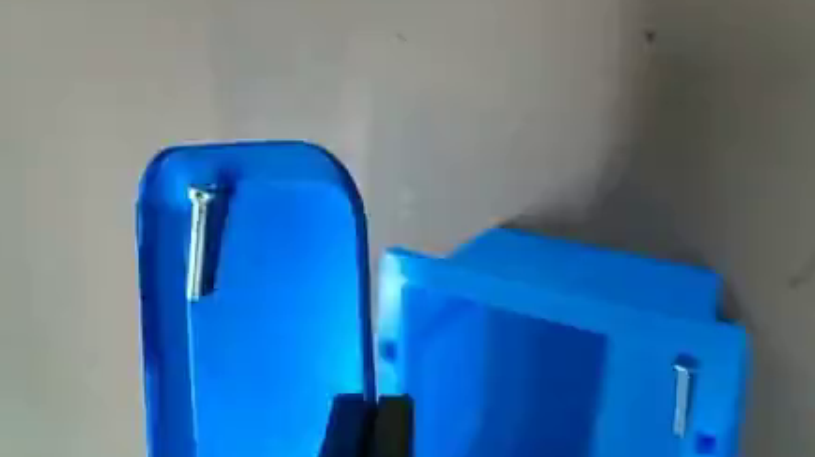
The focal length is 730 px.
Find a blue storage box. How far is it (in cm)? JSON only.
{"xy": [572, 369], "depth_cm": 29.9}
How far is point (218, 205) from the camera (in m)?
0.173
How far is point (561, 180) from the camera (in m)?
0.287
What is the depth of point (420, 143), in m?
0.312
